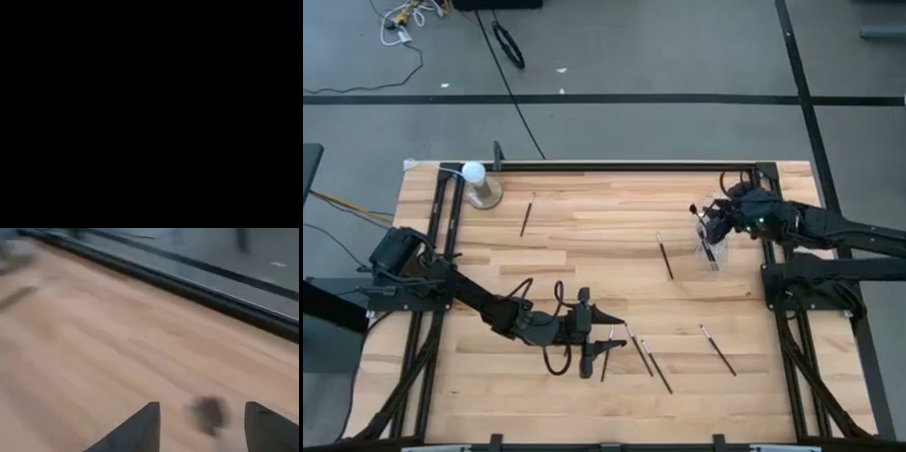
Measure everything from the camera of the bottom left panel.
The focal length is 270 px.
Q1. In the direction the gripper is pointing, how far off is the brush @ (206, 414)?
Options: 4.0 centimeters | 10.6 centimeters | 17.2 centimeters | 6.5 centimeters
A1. 17.2 centimeters

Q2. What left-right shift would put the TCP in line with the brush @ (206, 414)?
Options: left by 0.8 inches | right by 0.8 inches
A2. right by 0.8 inches

